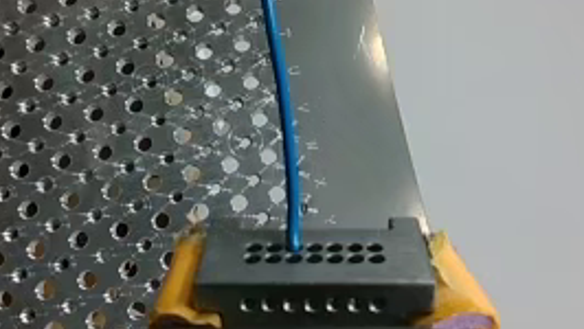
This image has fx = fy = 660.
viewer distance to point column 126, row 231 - 33 cm
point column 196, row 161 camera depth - 33 cm
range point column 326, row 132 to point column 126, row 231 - 11 cm
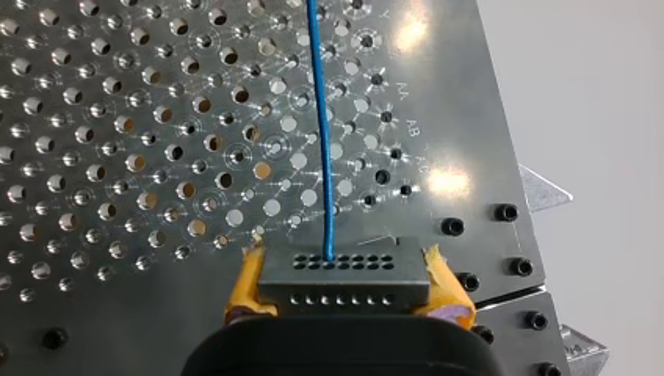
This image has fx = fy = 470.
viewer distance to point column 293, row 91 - 24 cm
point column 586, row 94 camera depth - 27 cm
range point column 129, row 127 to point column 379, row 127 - 13 cm
